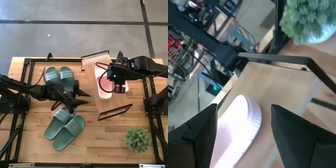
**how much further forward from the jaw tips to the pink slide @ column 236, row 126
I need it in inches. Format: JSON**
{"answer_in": 4.1}

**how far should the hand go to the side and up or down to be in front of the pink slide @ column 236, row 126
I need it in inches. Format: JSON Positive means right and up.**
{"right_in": -0.2, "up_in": -3.4}

